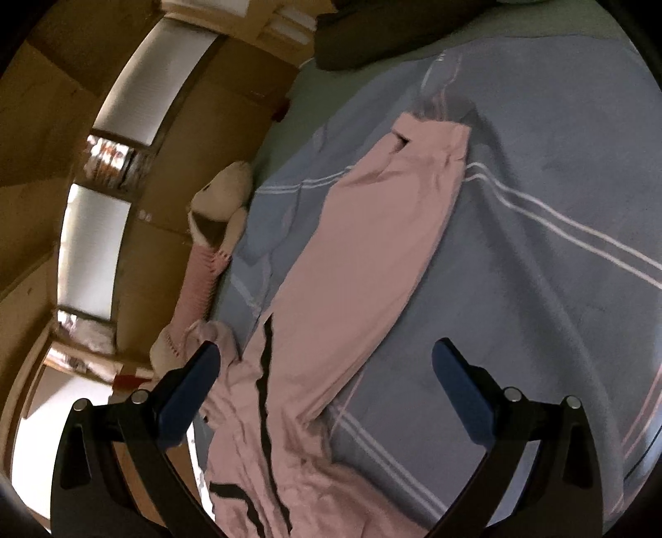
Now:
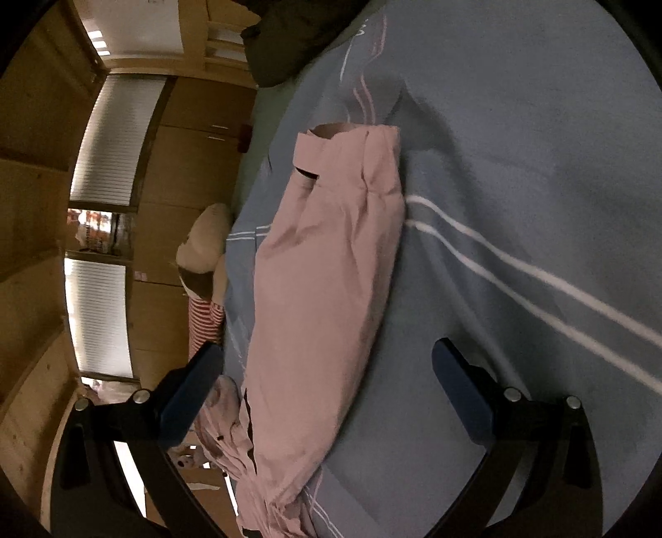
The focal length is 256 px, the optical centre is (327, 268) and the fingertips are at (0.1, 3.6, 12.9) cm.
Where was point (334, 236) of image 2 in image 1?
[416, 178]
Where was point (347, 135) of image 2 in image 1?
[439, 124]
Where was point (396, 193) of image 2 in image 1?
[463, 161]
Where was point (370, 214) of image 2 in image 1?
[449, 167]
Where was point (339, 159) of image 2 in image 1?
[430, 134]
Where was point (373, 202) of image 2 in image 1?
[451, 161]
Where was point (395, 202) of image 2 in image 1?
[462, 165]
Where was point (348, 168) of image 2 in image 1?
[437, 140]
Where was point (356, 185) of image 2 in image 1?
[442, 150]
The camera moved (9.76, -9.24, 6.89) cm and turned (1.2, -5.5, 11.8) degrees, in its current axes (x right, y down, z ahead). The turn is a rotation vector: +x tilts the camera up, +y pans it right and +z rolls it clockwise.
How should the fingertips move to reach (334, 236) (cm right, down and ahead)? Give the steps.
Match in image 1: (416, 178)
Lens distortion: too large to triangulate
Estimated depth ≈ 17.0 cm
Right of the camera = (x − centre x) × depth / focal length = (334 − 327) × 17.0 / 256 = 0.5 cm
Down from the camera = (y − centre y) × depth / focal length = (236 − 268) × 17.0 / 256 = -2.1 cm
From the fingertips = (right, down, depth) − fingertips = (0.5, -2.1, 17.0) − (0.1, 3.6, 12.9) = (0.4, -5.7, 4.1) cm
If I closed now, would that point be between the fingertips? no
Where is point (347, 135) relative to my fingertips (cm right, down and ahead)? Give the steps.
Match in image 1: (439, 124)
Lens distortion: too large to triangulate
Estimated depth ≈ 15.6 cm
Right of the camera ≈ 1.3 cm
Down from the camera ≈ -9.0 cm
From the fingertips = (right, down, depth) − fingertips = (1.3, -9.0, 15.6) − (0.1, 3.6, 12.9) = (1.2, -12.6, 2.7) cm
If I closed now, would that point be between the fingertips? no
